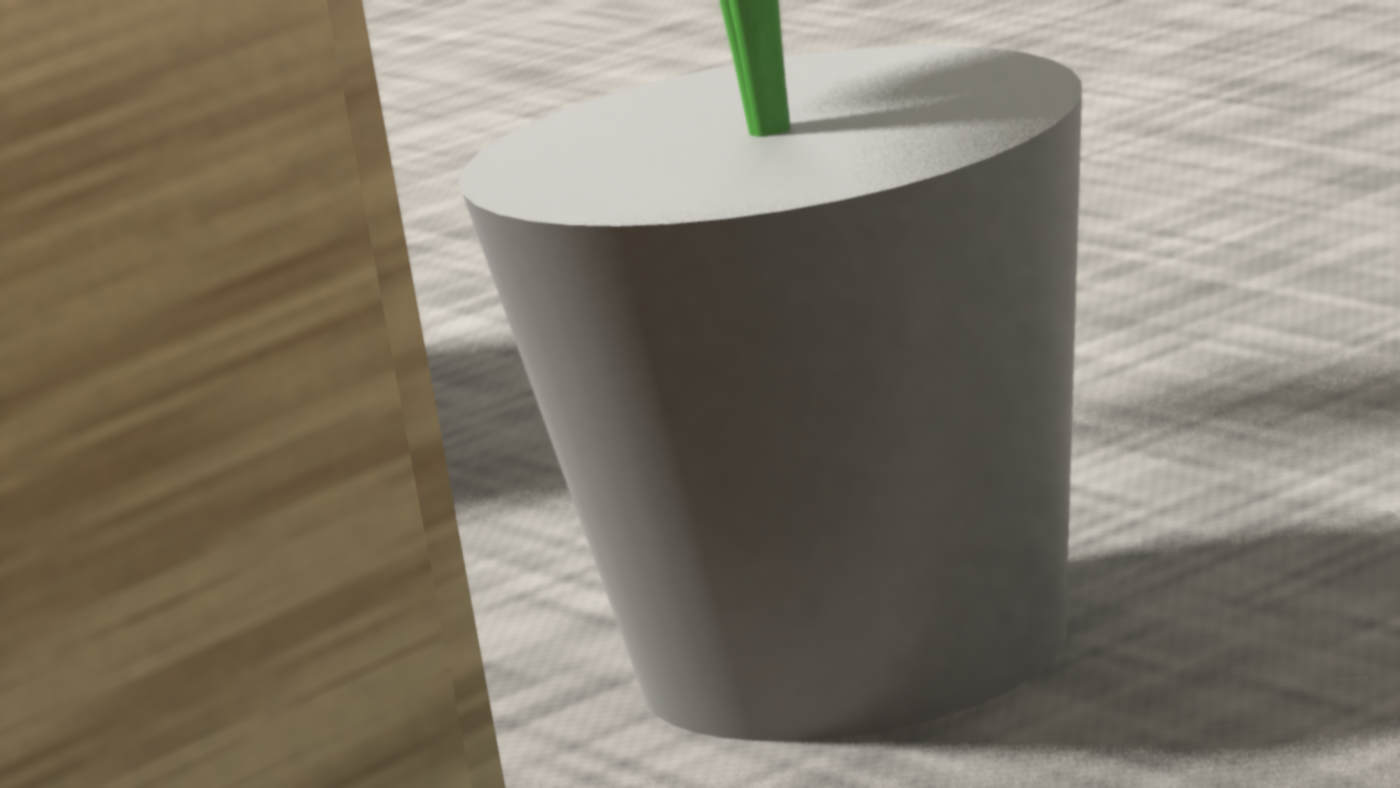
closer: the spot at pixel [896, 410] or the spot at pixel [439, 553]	The spot at pixel [439, 553].
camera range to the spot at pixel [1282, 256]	82.0 cm.
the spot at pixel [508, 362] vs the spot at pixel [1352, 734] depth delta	21.3 cm.
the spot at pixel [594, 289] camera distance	62.5 cm.
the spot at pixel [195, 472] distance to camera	43.6 cm.
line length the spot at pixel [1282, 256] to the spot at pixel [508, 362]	12.7 cm.
